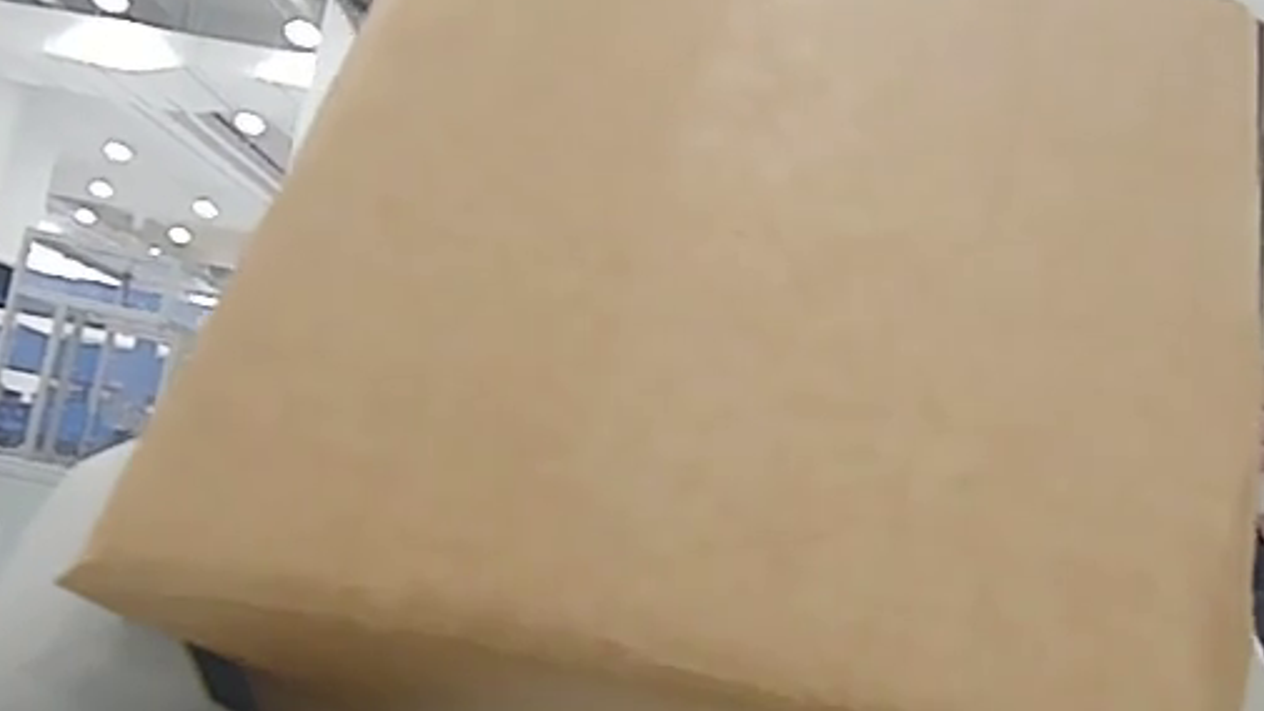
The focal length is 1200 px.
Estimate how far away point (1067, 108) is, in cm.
10.5
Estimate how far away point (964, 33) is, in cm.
10.9
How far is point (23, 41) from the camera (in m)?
5.924
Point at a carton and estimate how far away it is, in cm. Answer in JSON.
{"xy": [704, 446], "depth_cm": 9.0}
